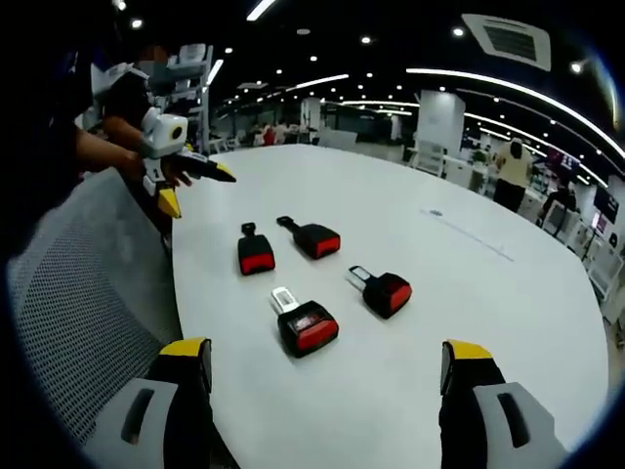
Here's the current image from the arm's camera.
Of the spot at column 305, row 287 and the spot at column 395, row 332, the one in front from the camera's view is the spot at column 395, row 332.
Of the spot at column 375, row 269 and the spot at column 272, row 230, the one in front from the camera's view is the spot at column 375, row 269.
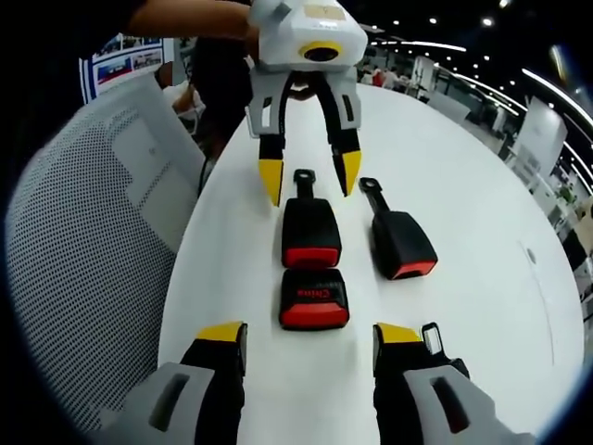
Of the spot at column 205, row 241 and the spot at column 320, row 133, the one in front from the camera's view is the spot at column 205, row 241.
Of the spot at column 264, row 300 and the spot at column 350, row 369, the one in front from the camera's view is the spot at column 350, row 369.
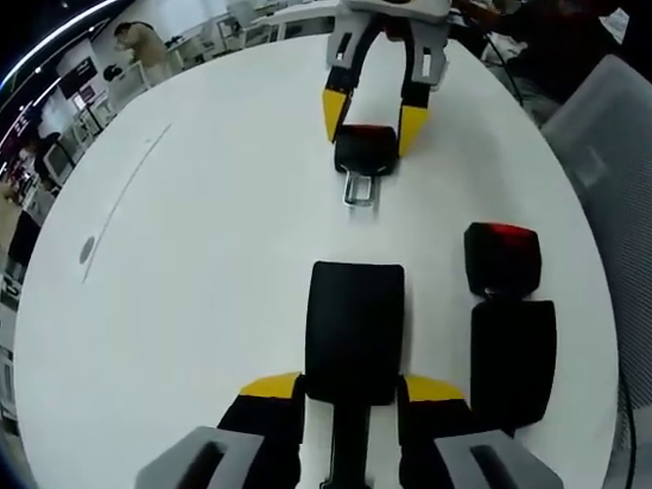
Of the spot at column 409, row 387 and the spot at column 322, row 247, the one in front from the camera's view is the spot at column 409, row 387.
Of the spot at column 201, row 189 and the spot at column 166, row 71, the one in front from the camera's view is the spot at column 201, row 189.
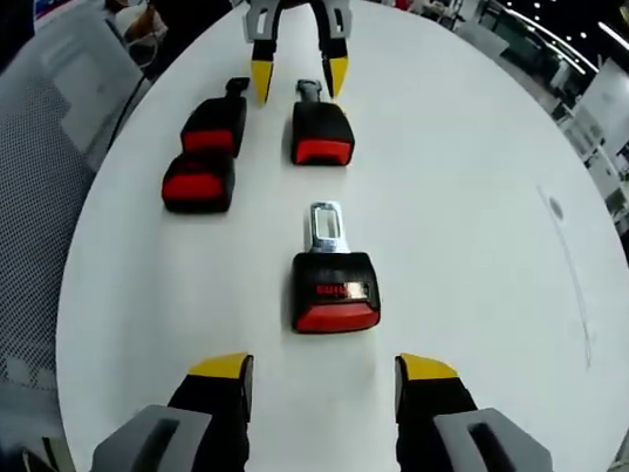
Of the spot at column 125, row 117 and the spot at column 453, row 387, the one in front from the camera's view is the spot at column 453, row 387.
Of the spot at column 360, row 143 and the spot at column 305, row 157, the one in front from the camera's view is the spot at column 305, row 157.
